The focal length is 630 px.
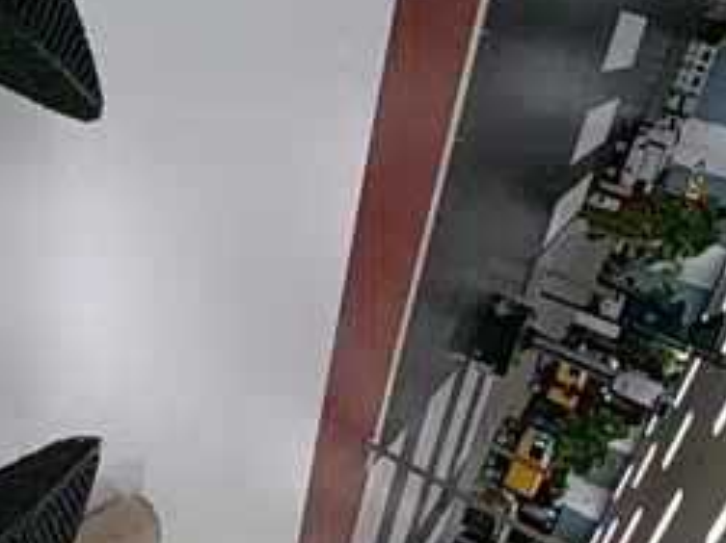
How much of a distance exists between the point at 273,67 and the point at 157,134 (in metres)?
0.09

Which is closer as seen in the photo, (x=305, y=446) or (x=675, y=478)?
(x=305, y=446)

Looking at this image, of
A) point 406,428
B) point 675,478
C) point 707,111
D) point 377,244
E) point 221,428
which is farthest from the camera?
point 707,111

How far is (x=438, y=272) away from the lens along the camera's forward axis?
3.72m

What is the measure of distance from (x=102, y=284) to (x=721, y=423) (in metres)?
9.46

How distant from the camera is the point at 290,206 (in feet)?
1.43

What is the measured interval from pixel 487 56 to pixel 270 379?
295.5cm

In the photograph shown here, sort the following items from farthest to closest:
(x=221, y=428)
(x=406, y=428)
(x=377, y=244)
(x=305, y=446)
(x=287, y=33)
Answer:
(x=406, y=428), (x=377, y=244), (x=305, y=446), (x=221, y=428), (x=287, y=33)

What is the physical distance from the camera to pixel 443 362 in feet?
15.23

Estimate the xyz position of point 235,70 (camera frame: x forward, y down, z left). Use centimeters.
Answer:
(34.0, -10.9, 6.9)

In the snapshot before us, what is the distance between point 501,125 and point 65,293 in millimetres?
3687

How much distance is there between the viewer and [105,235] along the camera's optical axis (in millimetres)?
312

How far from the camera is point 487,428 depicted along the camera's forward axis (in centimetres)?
759.1

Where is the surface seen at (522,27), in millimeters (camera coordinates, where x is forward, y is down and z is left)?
(3432, -1333, -864)

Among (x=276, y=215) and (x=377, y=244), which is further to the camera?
(x=377, y=244)

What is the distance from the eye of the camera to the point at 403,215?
2.97m

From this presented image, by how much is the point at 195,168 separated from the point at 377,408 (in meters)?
3.48

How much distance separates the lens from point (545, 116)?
461.9 cm

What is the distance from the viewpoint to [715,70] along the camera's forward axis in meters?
12.87

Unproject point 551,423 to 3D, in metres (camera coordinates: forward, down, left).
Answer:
(9.706, 2.350, -2.899)

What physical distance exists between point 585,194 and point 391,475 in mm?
4929

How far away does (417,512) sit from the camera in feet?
19.54

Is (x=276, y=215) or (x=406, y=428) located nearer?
(x=276, y=215)
